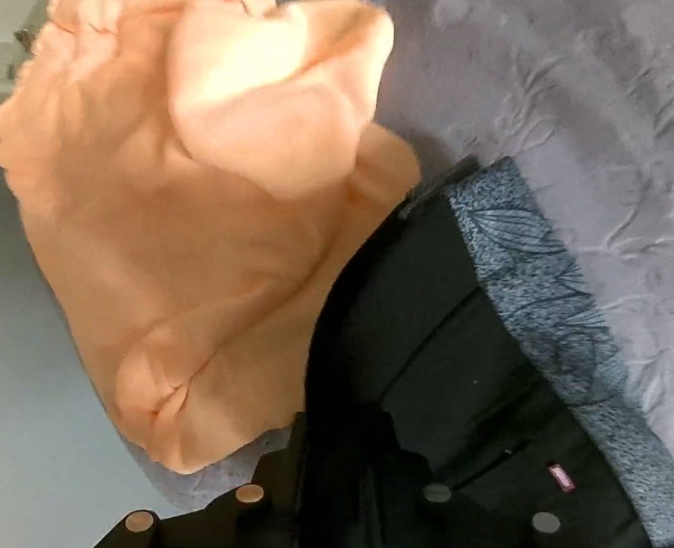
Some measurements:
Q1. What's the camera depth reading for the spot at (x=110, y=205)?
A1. 21 centimetres

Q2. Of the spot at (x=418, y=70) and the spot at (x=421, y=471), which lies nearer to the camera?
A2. the spot at (x=421, y=471)

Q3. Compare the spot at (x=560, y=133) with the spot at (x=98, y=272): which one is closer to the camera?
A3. the spot at (x=560, y=133)

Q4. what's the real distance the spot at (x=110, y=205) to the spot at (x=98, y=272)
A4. 5 centimetres

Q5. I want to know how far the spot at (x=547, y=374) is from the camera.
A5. 12 centimetres

